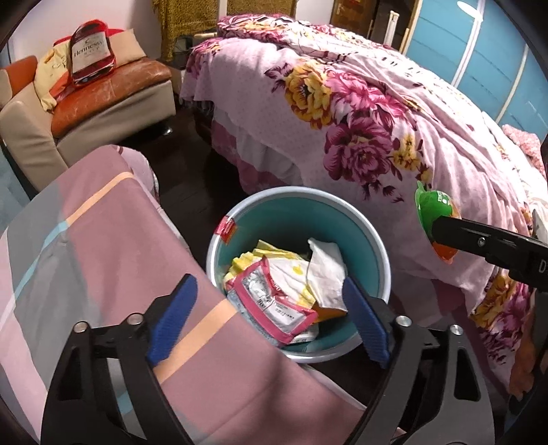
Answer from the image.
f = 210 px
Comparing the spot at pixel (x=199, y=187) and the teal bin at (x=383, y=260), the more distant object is the spot at pixel (x=199, y=187).
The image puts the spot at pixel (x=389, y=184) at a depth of 27.5 cm.
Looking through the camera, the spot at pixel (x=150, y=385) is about 4.0 cm away.
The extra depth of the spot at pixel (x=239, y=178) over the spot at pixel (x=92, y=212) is 41.3 cm.
